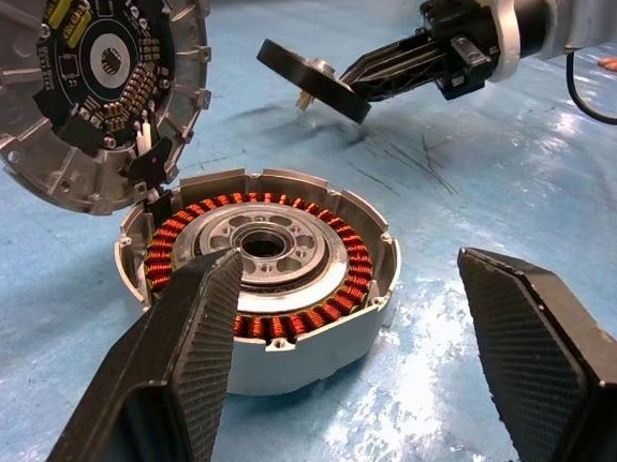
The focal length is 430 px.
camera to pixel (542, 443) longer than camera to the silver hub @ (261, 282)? No
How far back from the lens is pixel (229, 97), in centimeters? The depth is 33 centimeters.
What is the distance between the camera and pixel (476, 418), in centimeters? About 13 centimeters from the camera.
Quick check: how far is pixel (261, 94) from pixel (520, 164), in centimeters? Best guess: 20 centimeters.
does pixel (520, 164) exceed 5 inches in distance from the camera Yes
